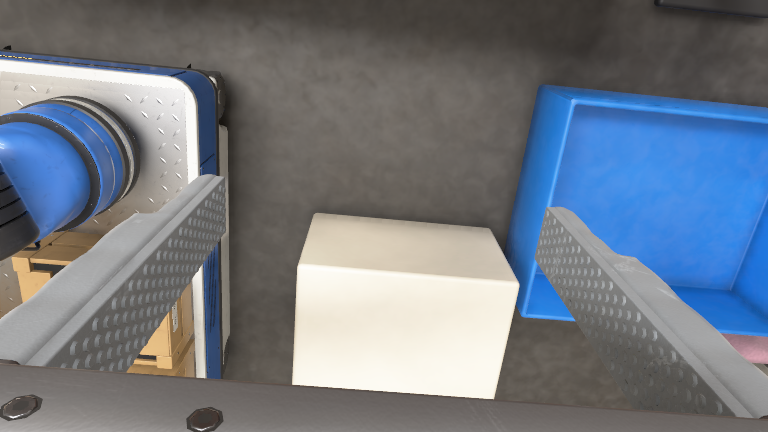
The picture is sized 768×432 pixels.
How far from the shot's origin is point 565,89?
1122mm

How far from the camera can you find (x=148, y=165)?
971mm

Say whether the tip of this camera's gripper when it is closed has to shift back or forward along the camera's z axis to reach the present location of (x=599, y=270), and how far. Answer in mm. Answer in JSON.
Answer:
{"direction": "back", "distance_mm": 52}

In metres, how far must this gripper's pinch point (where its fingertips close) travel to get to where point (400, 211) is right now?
1.094

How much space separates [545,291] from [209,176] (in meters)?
1.193

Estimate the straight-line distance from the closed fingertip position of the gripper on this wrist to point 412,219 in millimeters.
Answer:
1104

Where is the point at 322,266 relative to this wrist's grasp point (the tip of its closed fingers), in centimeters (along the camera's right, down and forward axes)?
(-12.5, 10.1, 81.8)

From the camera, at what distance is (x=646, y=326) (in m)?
0.130

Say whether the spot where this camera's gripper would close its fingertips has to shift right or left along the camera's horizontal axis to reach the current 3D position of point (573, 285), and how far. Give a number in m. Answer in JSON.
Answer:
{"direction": "right", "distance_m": 0.064}

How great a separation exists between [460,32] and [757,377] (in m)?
1.131

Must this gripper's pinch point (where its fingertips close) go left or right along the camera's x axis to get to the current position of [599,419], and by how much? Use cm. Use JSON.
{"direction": "right", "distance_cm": 3.2}

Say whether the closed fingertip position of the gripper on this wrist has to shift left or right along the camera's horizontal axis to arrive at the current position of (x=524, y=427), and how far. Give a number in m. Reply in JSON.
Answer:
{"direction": "right", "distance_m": 0.020}

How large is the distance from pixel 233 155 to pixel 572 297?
1.164 meters

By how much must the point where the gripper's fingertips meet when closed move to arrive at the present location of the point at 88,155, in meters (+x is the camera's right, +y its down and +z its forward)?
(-0.462, -0.096, 0.585)

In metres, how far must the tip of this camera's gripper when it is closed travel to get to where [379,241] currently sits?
0.958

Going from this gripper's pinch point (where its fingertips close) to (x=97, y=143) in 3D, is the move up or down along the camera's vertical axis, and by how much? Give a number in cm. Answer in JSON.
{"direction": "up", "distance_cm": 11.8}

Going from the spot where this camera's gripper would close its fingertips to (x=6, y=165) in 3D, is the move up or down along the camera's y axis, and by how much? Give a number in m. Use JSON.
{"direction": "up", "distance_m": 0.070}

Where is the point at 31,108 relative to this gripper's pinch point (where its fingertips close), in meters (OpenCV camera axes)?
(-0.554, -0.170, 0.589)

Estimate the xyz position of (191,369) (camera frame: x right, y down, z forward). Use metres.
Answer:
(-0.424, 0.338, 1.119)

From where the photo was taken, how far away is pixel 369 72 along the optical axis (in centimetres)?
117.3
